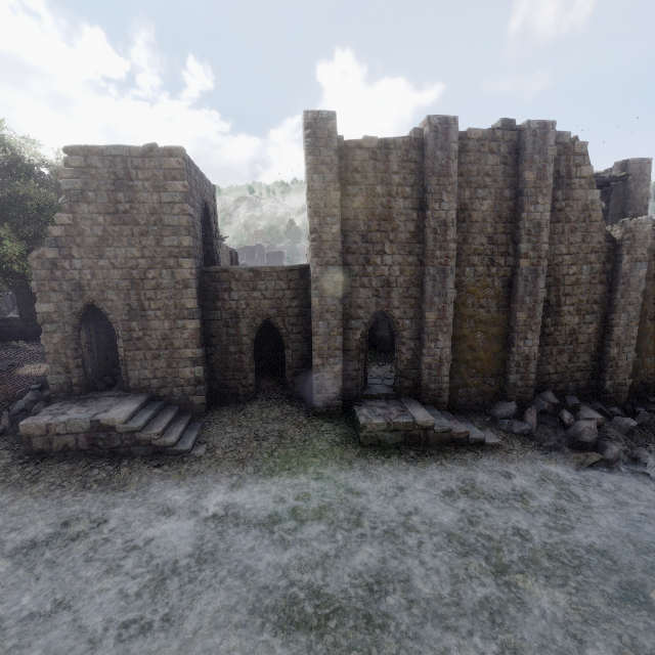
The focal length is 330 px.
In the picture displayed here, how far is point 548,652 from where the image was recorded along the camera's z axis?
22.7 ft

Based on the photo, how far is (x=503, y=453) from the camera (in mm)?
13242

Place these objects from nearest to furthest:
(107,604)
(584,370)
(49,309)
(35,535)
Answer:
(107,604) → (35,535) → (49,309) → (584,370)

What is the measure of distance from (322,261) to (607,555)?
13.1 metres

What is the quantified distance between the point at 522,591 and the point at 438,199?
13.2m

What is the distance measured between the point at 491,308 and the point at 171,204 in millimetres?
14478

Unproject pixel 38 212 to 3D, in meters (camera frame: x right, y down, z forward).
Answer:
(-14.50, -5.77, 16.42)

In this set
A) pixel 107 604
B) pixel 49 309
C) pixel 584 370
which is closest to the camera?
pixel 107 604

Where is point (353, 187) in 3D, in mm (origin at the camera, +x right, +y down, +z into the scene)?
(1098, -5879, 13781)

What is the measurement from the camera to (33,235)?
14117 millimetres

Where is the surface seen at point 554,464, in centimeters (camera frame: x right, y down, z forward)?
(890, 536, 1286)

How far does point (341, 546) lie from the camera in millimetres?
9234

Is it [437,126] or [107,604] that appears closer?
[107,604]

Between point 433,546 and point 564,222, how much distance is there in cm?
1452

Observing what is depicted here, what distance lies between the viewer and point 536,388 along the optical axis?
16.1 metres

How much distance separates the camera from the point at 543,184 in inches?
554

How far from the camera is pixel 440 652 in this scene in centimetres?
682

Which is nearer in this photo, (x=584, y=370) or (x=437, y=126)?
(x=437, y=126)

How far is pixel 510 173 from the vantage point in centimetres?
1424

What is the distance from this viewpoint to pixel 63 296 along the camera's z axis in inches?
508

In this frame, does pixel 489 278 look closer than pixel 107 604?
No

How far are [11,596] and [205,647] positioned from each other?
476cm

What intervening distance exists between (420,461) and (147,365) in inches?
460
